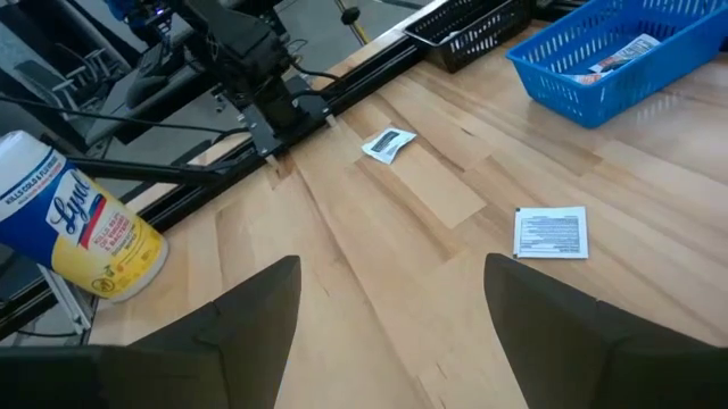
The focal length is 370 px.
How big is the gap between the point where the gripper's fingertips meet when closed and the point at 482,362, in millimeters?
173

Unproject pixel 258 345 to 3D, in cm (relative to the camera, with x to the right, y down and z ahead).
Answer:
(-2.0, 2.7, 7.2)

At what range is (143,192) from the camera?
2.179 feet

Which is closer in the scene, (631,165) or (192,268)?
(631,165)

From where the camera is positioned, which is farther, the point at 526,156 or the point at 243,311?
the point at 526,156

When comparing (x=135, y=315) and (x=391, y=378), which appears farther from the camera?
(x=135, y=315)

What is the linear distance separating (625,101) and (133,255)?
55.4 cm

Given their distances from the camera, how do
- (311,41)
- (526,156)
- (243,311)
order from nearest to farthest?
(243,311), (526,156), (311,41)

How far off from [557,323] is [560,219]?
24.3cm

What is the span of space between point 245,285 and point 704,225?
29.7 centimetres

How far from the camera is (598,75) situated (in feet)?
1.174

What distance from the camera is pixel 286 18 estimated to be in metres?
4.722

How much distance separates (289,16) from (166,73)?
4.314 m

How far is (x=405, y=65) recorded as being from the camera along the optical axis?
56.3 centimetres

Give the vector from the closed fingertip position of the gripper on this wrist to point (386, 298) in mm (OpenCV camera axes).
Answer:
(11, 58, 200)

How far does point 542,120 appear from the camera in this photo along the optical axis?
0.367m

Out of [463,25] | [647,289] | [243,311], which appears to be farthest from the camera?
[463,25]

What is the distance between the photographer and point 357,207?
40.2 cm

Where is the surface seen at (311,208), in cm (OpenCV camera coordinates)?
(-5.8, 0.2, 43.6)

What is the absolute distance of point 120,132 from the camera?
916 mm

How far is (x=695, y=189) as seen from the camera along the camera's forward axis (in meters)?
0.257

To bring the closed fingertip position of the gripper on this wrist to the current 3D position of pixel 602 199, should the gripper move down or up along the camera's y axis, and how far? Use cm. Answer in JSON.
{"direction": "up", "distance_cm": 2.4}

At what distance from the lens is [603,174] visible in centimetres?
29.7

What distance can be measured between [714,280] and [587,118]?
16.3 cm

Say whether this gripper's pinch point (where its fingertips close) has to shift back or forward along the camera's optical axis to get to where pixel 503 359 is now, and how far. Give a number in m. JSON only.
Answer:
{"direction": "forward", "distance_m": 0.129}

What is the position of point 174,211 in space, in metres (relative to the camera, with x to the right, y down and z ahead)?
(-0.276, 0.008, 0.545)

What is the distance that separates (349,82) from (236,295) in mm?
552
